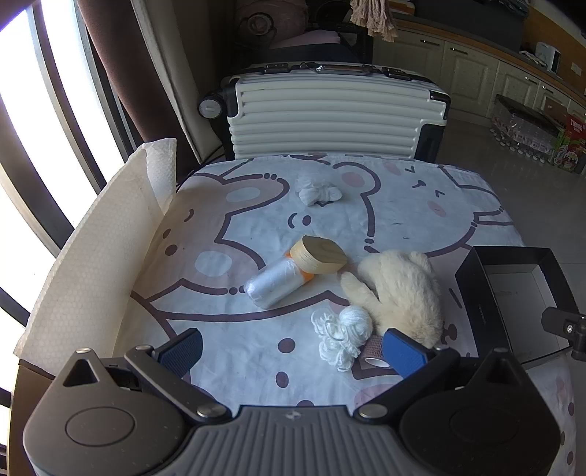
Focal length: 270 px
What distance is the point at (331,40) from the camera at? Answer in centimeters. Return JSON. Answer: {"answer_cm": 52.8}
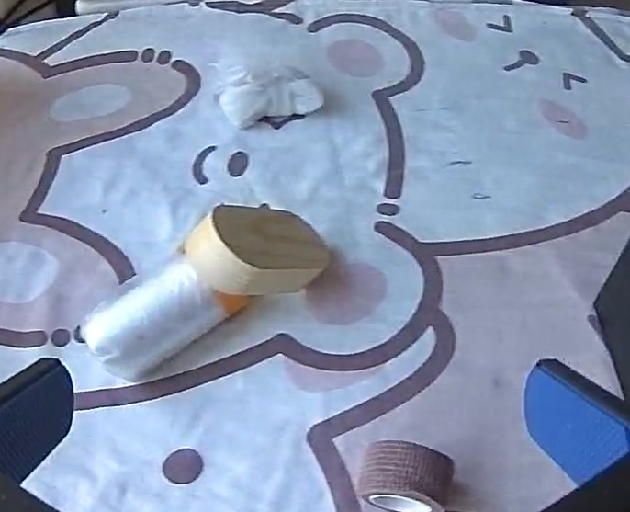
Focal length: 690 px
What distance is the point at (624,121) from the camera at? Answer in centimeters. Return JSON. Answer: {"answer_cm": 50.6}
